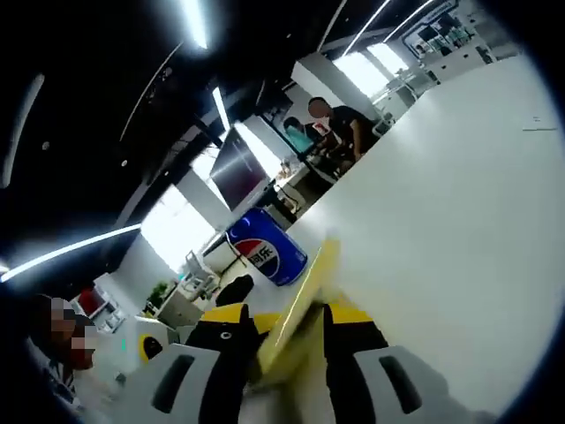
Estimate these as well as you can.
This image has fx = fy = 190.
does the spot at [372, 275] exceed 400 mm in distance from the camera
No
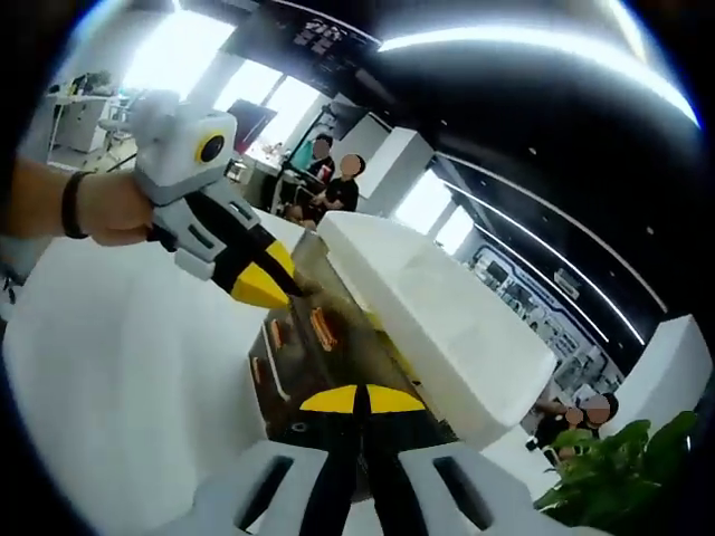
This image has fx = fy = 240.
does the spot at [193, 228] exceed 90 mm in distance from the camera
Yes
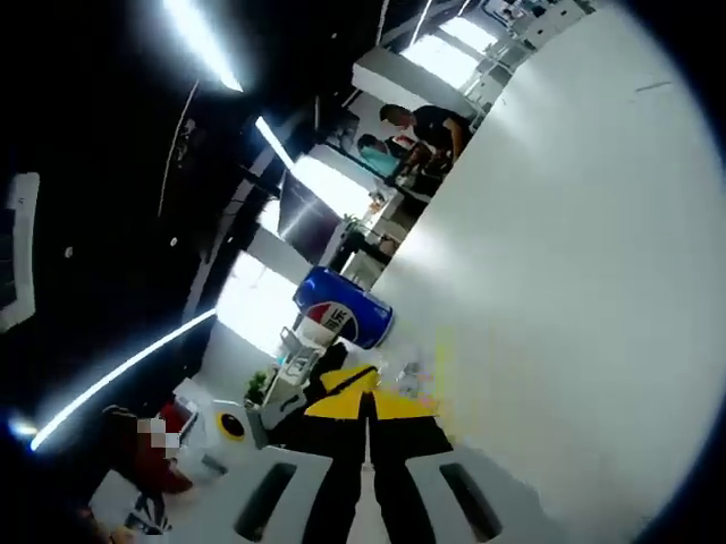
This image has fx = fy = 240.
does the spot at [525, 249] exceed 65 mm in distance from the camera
Yes
